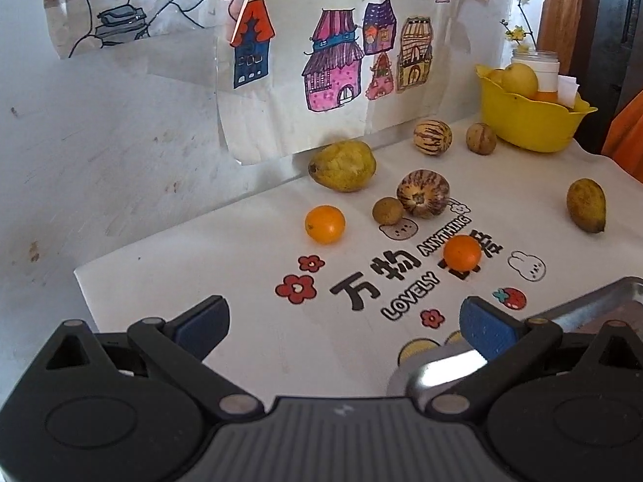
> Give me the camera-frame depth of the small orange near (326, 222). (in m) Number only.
0.310
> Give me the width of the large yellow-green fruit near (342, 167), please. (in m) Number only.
0.070
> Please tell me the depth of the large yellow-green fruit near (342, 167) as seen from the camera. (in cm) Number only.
36.5
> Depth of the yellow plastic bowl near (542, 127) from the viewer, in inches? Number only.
18.9
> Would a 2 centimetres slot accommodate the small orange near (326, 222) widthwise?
No.
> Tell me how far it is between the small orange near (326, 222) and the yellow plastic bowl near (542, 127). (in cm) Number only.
38.4
